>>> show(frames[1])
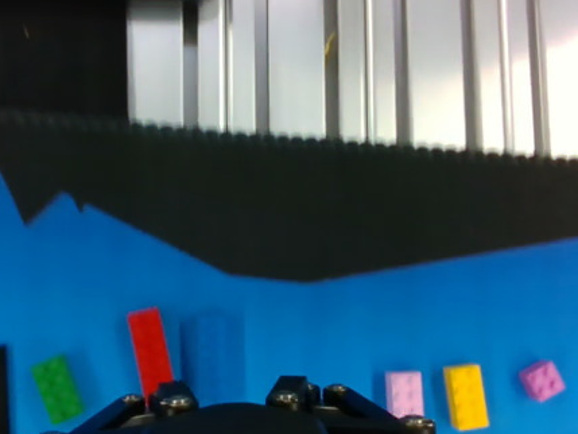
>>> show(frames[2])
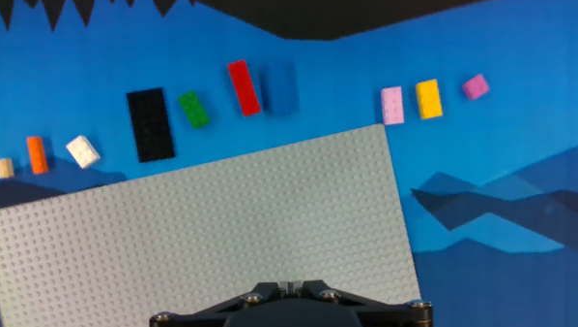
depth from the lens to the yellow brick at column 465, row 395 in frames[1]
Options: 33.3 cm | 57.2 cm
33.3 cm
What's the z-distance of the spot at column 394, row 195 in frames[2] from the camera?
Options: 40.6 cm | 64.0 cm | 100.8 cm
40.6 cm
